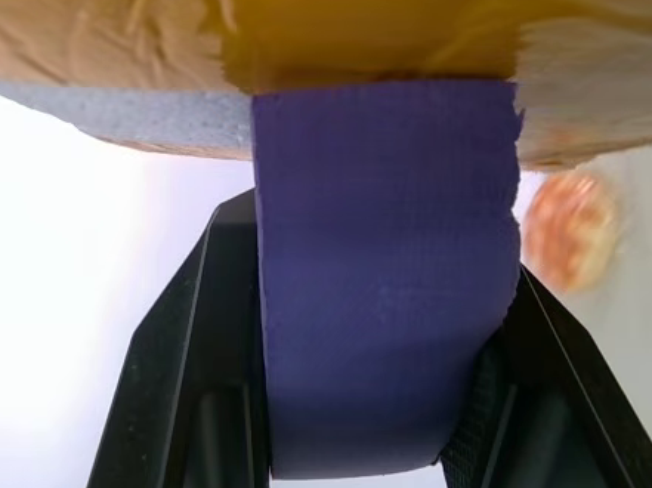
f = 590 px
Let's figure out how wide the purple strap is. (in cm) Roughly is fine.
Maybe 3 cm.
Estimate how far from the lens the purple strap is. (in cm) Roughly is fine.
Somewhere near 6 cm.
